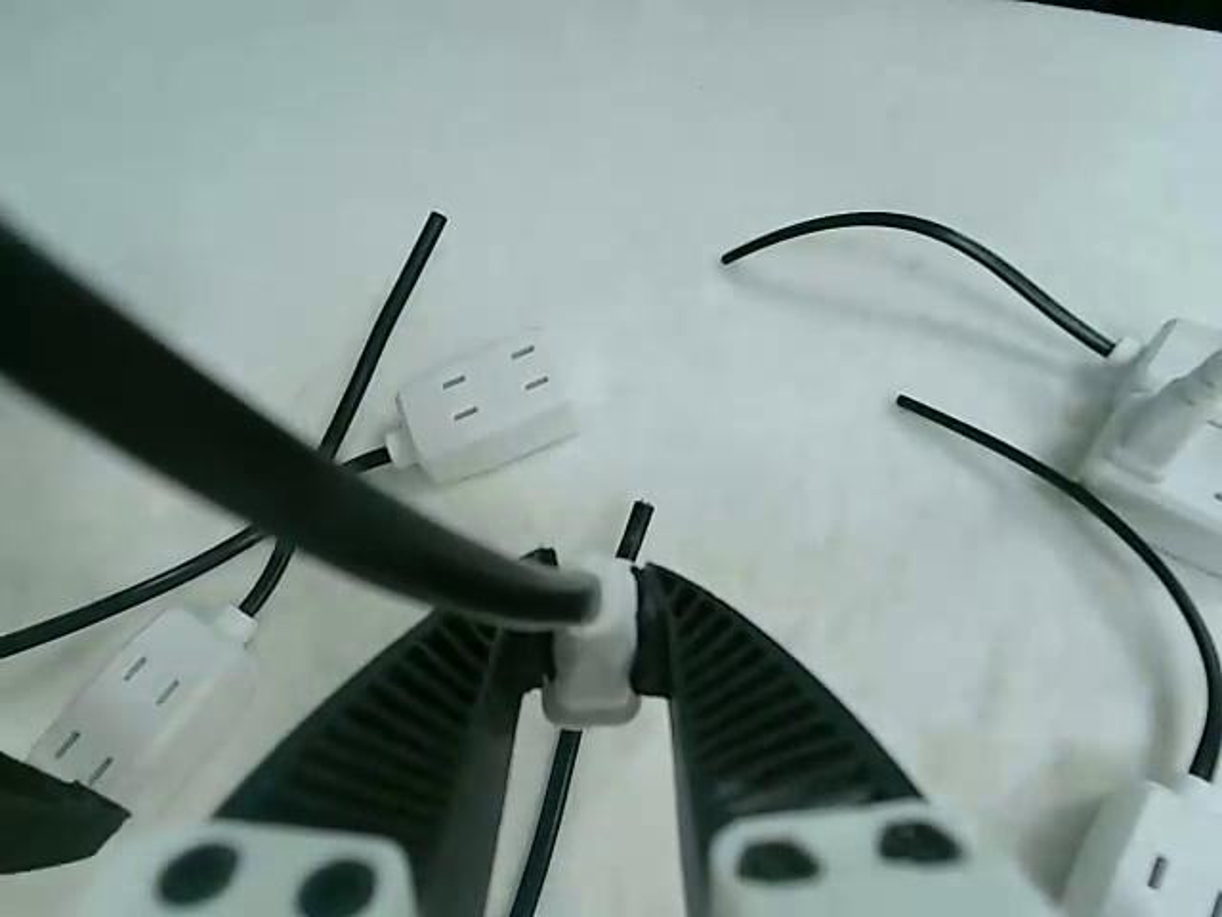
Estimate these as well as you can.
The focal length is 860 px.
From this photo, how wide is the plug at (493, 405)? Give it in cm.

3.5

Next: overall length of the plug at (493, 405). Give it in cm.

5.4

